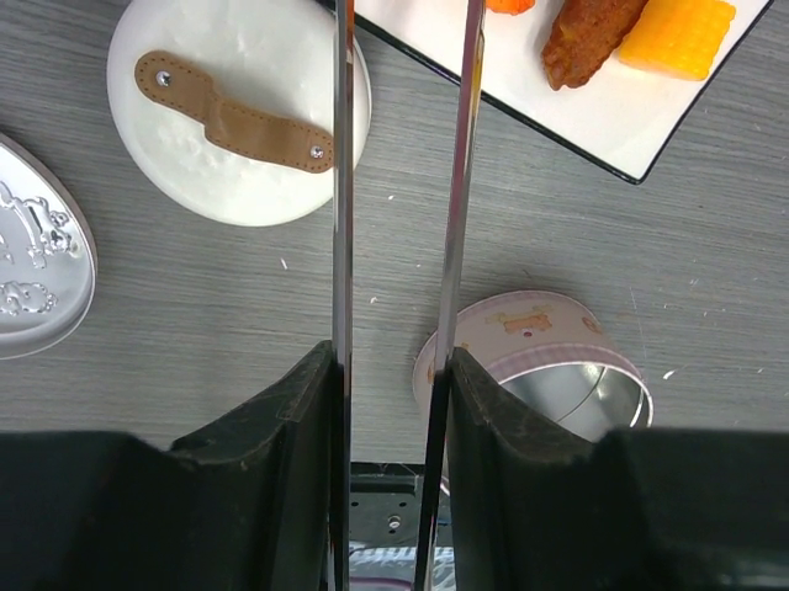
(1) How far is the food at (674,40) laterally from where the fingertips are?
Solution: 11.1 cm to the right
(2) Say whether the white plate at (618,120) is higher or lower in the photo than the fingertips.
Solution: higher
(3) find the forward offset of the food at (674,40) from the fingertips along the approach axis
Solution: ~11.6 cm
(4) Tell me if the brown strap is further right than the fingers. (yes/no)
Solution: no
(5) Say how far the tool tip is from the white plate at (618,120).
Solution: ~16.4 cm
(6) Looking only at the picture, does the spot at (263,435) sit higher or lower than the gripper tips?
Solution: lower
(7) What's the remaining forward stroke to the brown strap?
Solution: ~10.0 cm
